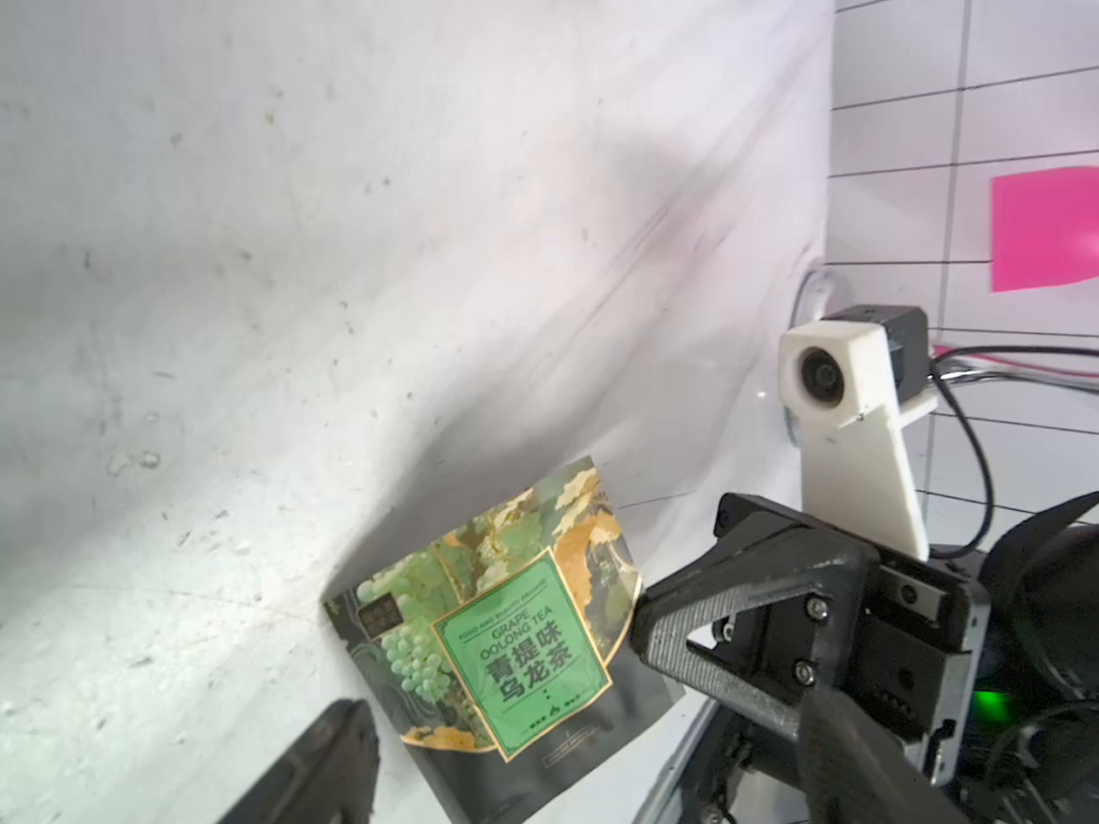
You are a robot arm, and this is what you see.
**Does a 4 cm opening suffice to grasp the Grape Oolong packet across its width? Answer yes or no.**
No.

